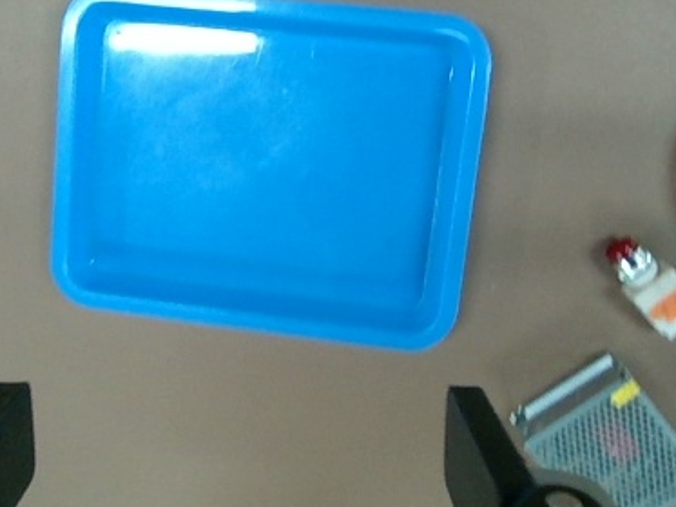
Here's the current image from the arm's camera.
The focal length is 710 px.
<question>In this image, how far are the gripper's fingertips from the blue tray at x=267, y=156? Use millimeters.</question>
<answer>415</answer>
